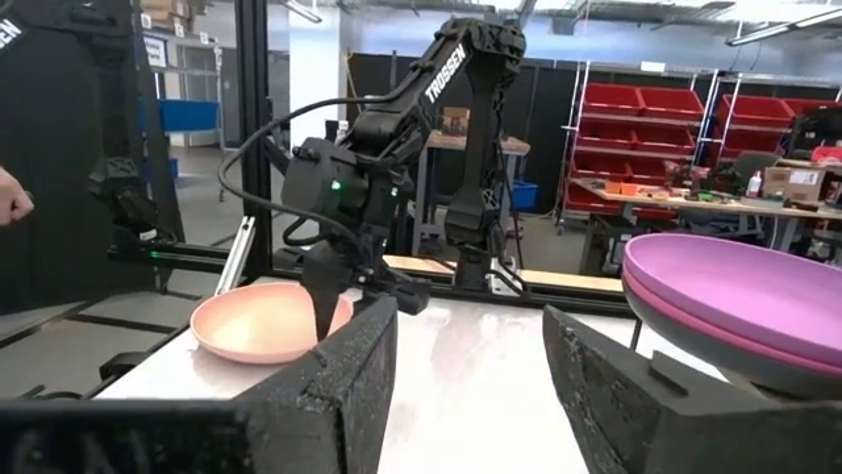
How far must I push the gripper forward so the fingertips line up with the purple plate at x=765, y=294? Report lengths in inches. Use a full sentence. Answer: Ignoring sideways offset, the purple plate at x=765, y=294 is ahead of the fingertips along the approach axis by 8.7 in.
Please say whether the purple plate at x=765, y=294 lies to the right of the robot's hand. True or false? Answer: True
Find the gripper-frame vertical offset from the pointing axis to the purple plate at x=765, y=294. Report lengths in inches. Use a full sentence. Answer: The gripper's vertical error to the purple plate at x=765, y=294, expressed in its own frame, is 4.4 in down.
